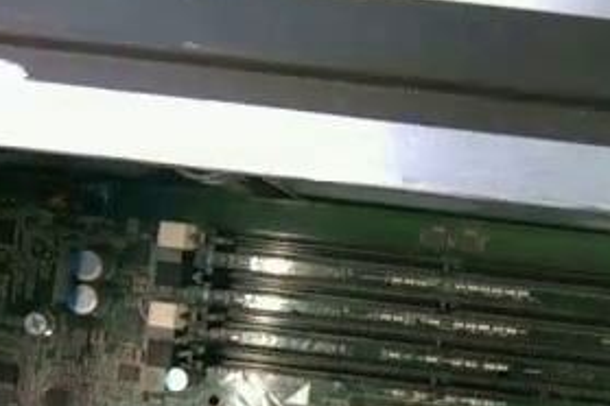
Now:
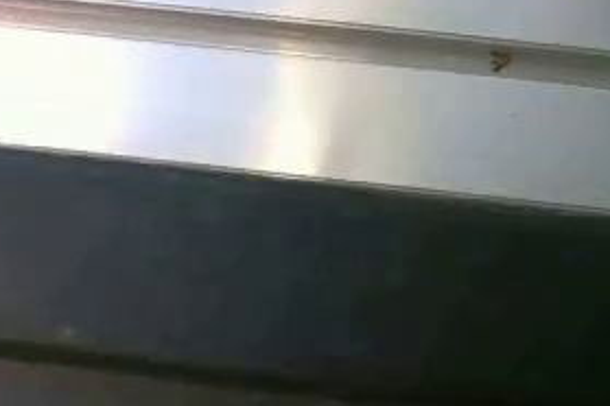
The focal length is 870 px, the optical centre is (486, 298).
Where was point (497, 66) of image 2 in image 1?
out of view
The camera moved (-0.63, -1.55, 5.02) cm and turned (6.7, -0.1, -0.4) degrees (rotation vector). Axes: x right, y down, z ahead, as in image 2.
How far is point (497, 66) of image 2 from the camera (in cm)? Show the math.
Same point in image 1: out of view, so can't triangulate
Depth by eye ≈ 22.6 cm
